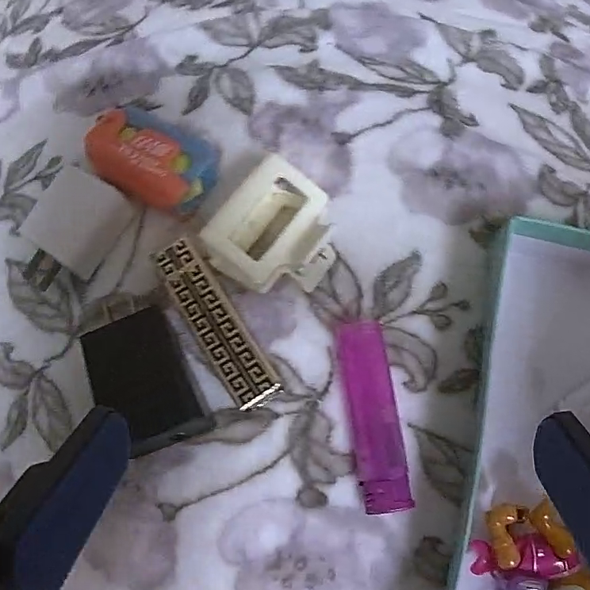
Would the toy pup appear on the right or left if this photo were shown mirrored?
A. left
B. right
A. left
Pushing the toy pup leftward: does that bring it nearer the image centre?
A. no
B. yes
B. yes
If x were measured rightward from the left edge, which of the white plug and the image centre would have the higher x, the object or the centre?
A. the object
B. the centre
B. the centre
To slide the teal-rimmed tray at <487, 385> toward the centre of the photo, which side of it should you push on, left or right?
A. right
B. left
A. right
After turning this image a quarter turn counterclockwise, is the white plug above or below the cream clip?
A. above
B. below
B. below
